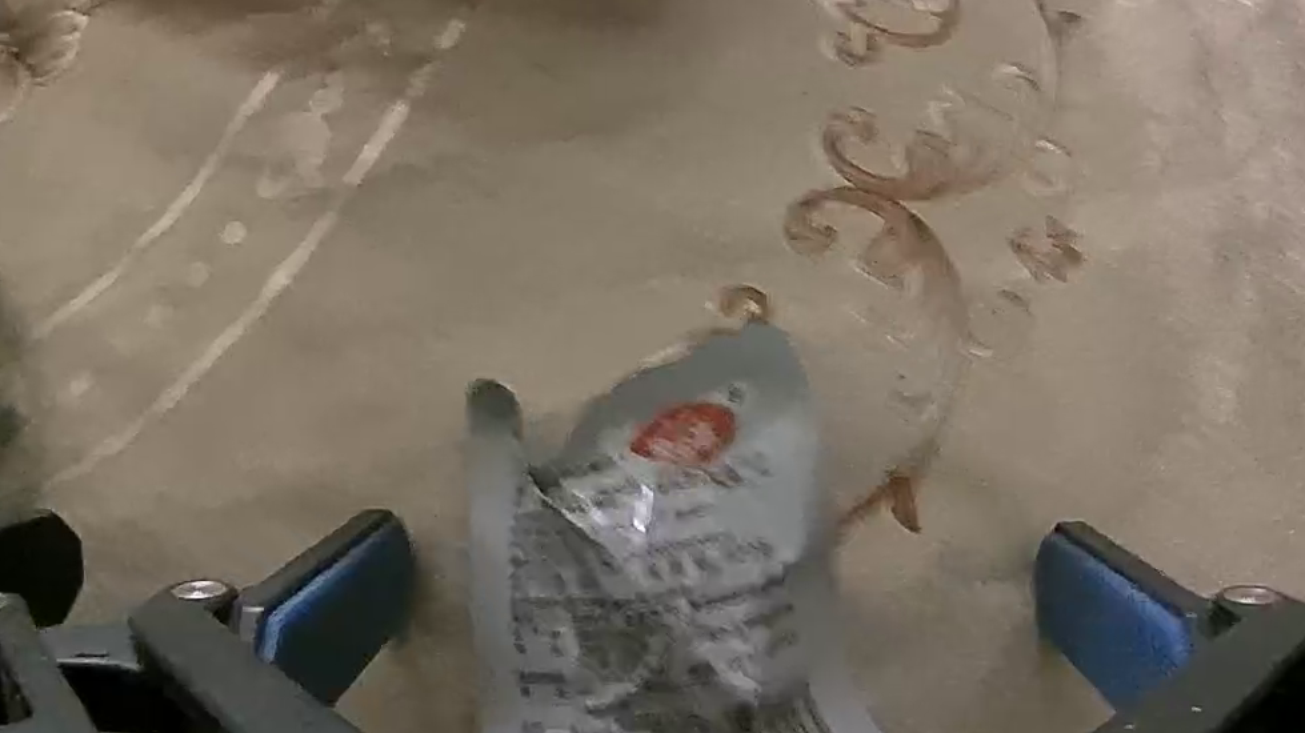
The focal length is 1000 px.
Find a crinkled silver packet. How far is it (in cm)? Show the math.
Pixel: (668, 553)
Edges: (476, 638), (824, 562)
Size in pixels = √((824 - 476)² + (638 - 562)²) = 356 px
Physical size ≈ 5.5 cm
Distance = focal length · physical size / size in pixels = 1000 · 5.5 / 356 = 15.4 cm
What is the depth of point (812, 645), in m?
0.144
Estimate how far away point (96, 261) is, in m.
0.163
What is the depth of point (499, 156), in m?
0.172
